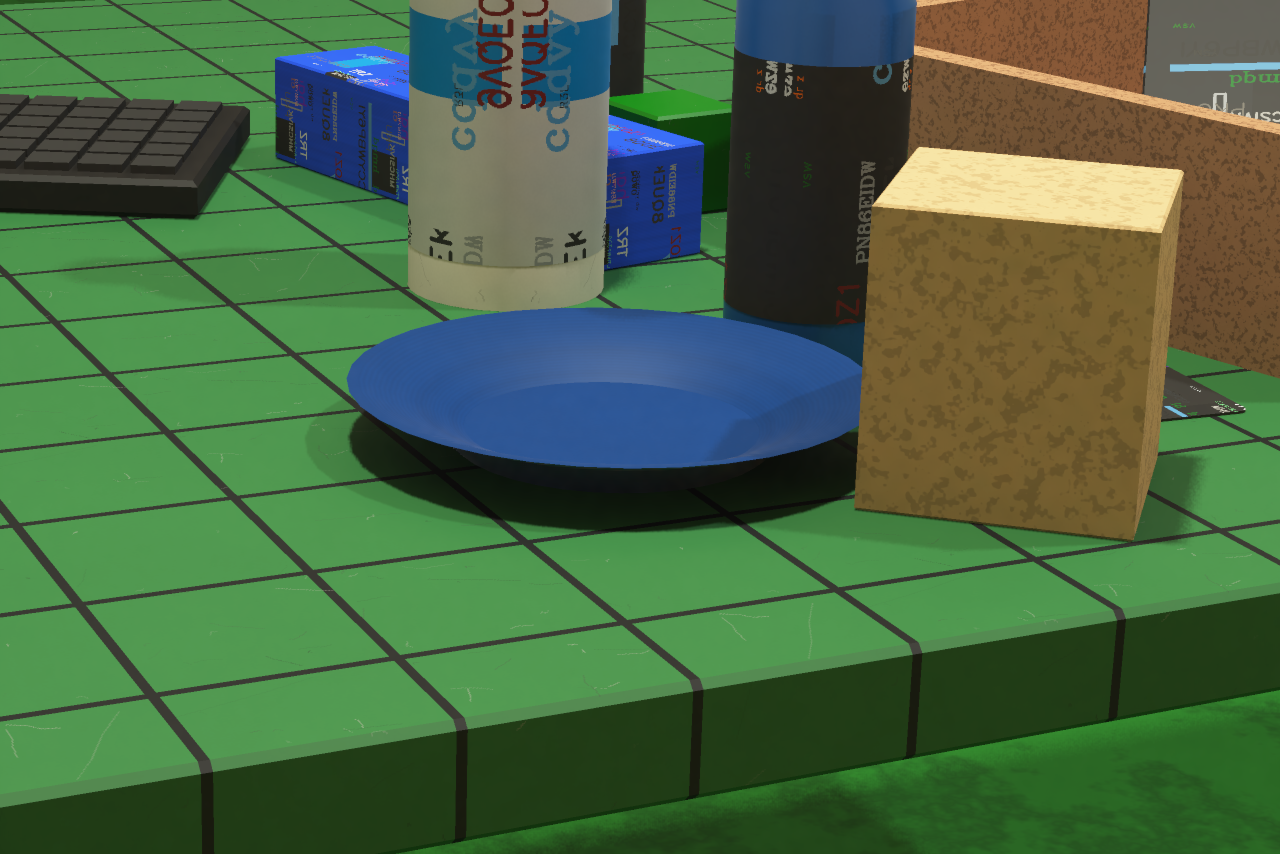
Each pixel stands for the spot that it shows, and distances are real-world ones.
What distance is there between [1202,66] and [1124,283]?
0.31 m

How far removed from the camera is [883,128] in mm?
876

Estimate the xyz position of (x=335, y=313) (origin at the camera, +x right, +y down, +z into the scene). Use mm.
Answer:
(-97, -36, 937)

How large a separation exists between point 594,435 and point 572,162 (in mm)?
150

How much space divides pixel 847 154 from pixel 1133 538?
0.17 m

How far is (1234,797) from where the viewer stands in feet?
7.04

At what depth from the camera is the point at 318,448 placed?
31.89 inches

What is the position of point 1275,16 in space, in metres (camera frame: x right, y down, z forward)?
(0.224, -0.145, 1.033)

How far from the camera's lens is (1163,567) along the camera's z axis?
74.3 centimetres

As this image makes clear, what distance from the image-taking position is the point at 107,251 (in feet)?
3.28

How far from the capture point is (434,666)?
668 millimetres

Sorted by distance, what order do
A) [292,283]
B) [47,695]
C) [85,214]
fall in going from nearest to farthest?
[47,695], [292,283], [85,214]

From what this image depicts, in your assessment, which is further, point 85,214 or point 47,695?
point 85,214

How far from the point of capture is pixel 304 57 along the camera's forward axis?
1125 mm

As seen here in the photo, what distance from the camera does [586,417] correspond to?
0.83 metres

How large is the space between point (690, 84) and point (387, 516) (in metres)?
0.57

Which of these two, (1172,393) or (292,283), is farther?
(292,283)

